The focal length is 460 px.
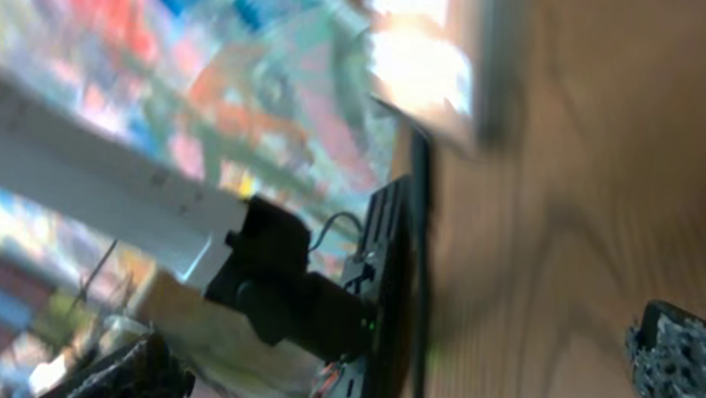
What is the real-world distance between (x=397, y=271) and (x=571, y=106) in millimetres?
226

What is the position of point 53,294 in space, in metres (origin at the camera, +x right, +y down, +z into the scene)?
(-0.876, 0.280, 1.427)

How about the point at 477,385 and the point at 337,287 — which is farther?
the point at 337,287

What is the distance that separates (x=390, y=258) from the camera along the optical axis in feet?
1.491

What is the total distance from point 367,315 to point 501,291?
0.120m

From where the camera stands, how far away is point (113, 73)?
102.6 centimetres

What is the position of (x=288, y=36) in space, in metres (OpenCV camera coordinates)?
(-0.118, -0.303, 0.863)

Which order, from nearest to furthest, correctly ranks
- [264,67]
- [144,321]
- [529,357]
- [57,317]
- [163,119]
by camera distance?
[529,357] → [264,67] → [163,119] → [144,321] → [57,317]

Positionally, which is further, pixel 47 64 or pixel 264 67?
pixel 47 64

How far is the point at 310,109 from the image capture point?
973 millimetres

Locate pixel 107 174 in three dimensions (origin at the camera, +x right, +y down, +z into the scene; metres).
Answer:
(-0.159, -0.016, 0.313)

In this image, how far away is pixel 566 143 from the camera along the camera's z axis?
0.384 metres

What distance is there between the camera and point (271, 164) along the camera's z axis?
111.9cm

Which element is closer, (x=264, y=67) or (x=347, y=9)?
(x=347, y=9)

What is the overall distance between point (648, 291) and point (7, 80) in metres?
0.415

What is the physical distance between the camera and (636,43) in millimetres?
388

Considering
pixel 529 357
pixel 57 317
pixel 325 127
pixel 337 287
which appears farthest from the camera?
pixel 57 317

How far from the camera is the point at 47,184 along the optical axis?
0.985ft

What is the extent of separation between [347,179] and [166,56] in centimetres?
46.0

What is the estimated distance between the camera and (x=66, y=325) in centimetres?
173.7

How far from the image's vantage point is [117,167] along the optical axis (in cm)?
31.9

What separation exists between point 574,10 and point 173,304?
134.0cm

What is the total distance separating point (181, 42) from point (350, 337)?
762 mm
